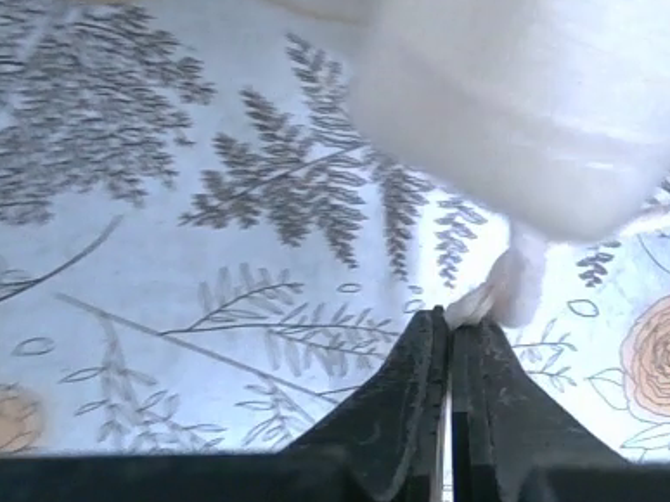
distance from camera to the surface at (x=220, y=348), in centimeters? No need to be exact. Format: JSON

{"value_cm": 18}

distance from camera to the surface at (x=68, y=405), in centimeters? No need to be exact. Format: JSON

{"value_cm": 19}

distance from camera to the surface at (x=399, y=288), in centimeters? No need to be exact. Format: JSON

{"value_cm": 19}

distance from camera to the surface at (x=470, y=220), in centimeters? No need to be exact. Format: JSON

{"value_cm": 18}

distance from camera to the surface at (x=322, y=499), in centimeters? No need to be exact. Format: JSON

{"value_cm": 4}

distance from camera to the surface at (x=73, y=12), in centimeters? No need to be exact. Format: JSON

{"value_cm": 16}

